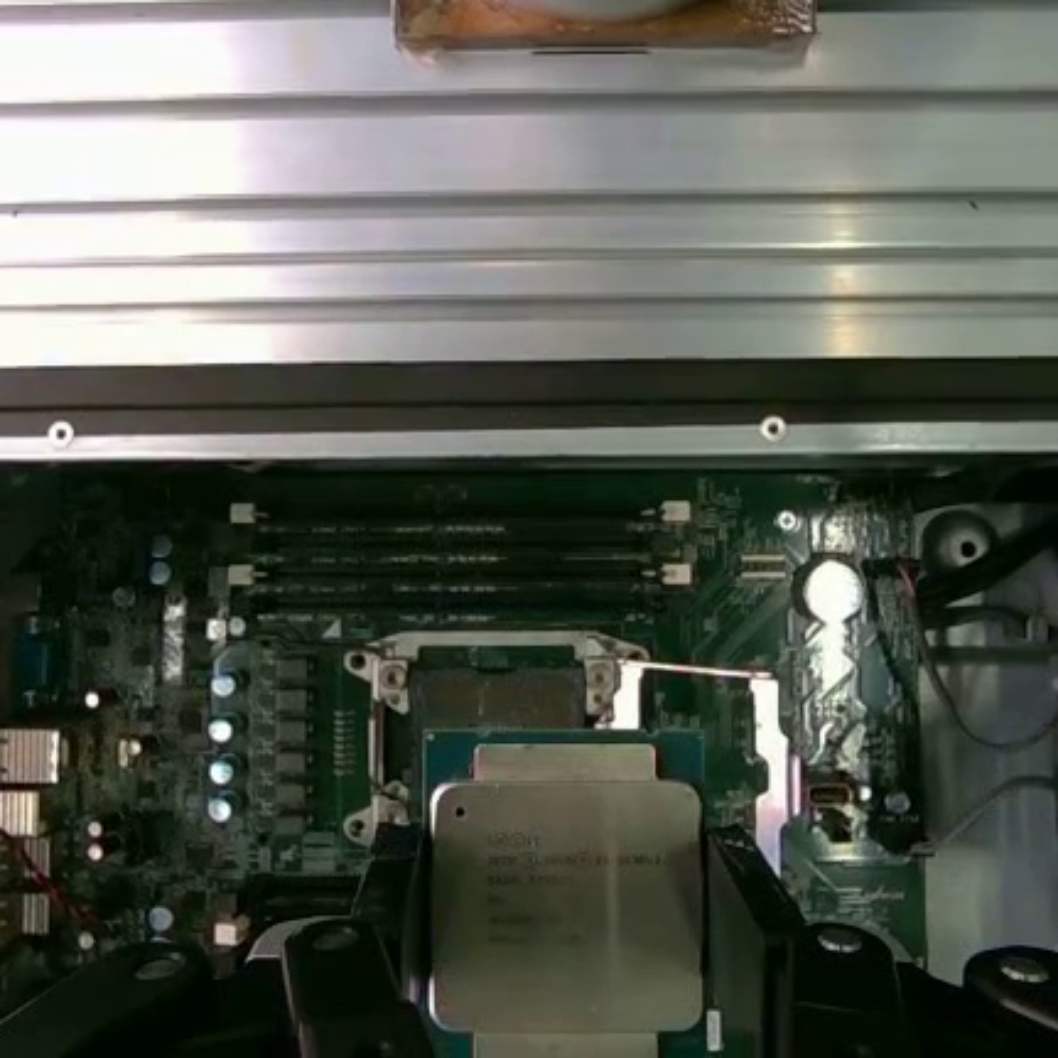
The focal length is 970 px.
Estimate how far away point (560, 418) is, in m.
0.19
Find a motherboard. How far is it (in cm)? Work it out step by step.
Position in the image: (244, 651)
Edges: (11, 711), (917, 716)
Span in the image = √((917 - 11)² + (716 - 711)²) = 906 px
True span ≈ 30.5 cm
Distance = focal length × true span / span in the image = 970 × 30.5 / 906 = 32.7 cm
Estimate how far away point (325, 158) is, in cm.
36.9
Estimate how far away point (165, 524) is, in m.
0.34
